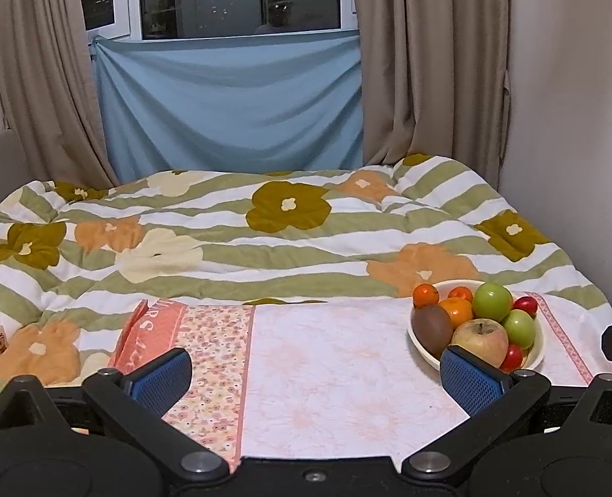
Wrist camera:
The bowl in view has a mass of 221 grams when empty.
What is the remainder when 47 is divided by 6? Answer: Five
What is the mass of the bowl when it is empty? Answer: The bowl has a mass of 221 grams when empty.
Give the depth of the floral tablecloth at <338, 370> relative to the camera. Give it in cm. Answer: About 46.6 cm
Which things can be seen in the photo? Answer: Bowl of fruit, bed, floral bedding, pink cloth, curtains, blue fabric, window, gripper
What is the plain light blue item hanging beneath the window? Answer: A piece of fabric
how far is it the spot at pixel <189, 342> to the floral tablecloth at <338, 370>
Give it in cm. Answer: About 20.9 cm
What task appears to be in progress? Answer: Possibly handling items on a bed; unclear
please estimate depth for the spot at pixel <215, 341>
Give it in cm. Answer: About 51.5 cm
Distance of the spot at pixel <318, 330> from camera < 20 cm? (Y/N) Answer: N
